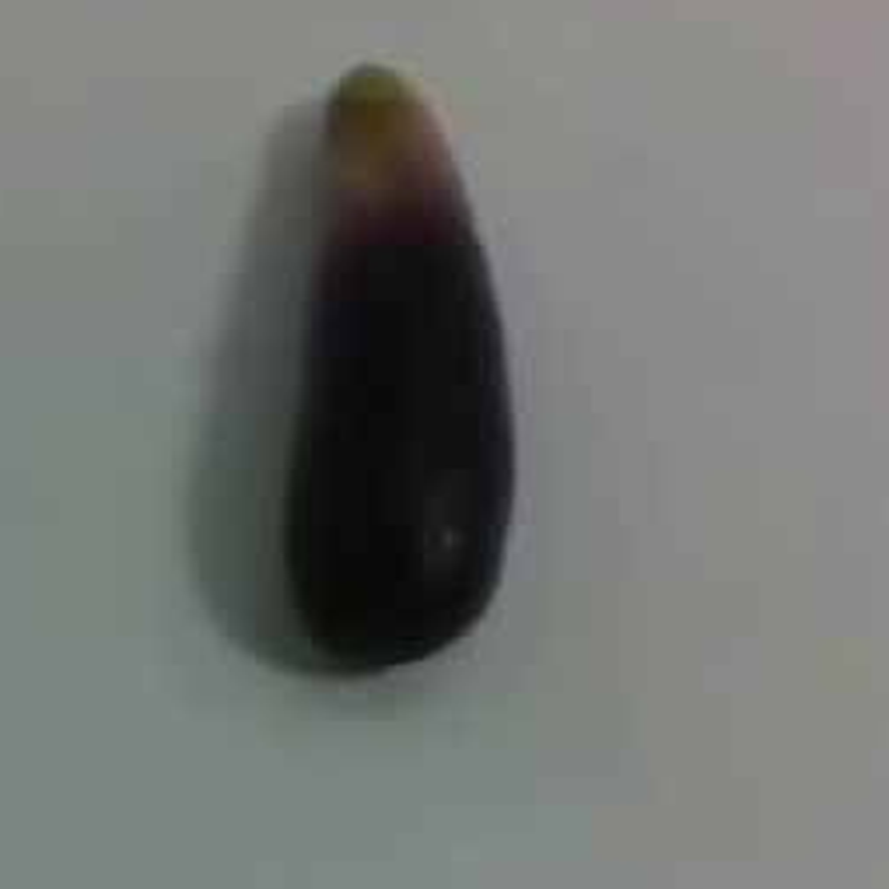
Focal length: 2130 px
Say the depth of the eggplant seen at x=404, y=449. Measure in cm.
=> 39.7
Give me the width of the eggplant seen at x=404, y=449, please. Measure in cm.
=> 3.9
